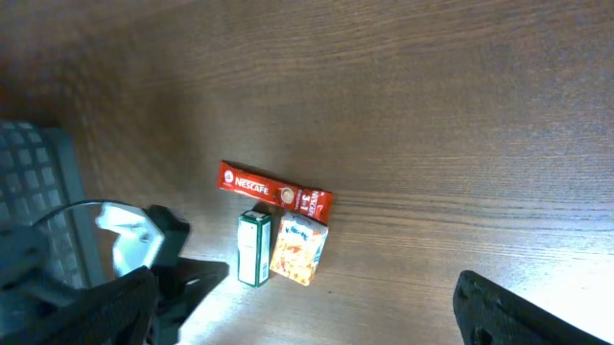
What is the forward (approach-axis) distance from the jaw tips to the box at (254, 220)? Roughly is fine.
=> Along where the gripper points, the separation between its tips and the box at (254, 220) is 24 centimeters.
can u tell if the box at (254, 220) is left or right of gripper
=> The lateral correction needed for the box at (254, 220) is to the left.
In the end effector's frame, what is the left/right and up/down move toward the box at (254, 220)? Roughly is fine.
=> Aligning the claw with the box at (254, 220) in the gripper's frame takes 6 centimeters to the left and 14 centimeters down.
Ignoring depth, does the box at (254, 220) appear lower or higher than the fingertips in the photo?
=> The box at (254, 220) is higher in the photo.
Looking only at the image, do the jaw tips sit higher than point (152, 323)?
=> Yes.
